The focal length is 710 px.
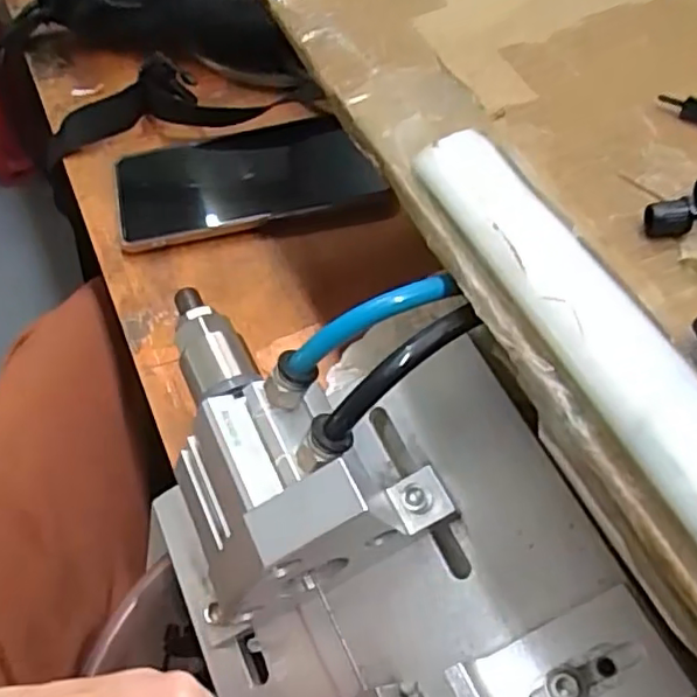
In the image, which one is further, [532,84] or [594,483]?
[532,84]

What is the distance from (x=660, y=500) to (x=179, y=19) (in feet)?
1.509

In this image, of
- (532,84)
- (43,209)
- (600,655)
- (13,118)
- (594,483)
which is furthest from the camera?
(43,209)

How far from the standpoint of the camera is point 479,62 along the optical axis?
28.1 centimetres

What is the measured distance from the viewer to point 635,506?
181 millimetres

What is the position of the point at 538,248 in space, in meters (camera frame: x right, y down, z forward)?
(0.055, -0.029, 0.213)

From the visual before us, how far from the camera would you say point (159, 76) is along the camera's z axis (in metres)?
0.460

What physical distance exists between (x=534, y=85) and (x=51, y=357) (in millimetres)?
350

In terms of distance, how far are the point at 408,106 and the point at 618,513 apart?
16.0 cm

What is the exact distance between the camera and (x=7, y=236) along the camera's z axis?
1.554 meters

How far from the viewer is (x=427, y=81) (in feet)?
0.907

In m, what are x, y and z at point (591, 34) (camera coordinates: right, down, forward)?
(0.092, -0.119, 0.284)

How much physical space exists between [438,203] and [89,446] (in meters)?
0.313

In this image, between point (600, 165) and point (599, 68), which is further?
point (599, 68)

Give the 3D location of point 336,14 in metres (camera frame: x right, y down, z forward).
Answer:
(-0.006, -0.142, 0.309)

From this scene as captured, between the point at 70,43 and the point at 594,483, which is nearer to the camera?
the point at 594,483

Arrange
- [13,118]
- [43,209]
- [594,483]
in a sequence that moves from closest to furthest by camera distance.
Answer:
[594,483], [13,118], [43,209]

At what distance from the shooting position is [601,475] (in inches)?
7.35

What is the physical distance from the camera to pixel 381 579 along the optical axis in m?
0.269

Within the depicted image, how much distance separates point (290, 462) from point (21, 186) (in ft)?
4.891

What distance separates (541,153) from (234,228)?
209 mm

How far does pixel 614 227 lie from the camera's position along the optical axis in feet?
0.753

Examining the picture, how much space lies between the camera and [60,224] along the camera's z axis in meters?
1.537
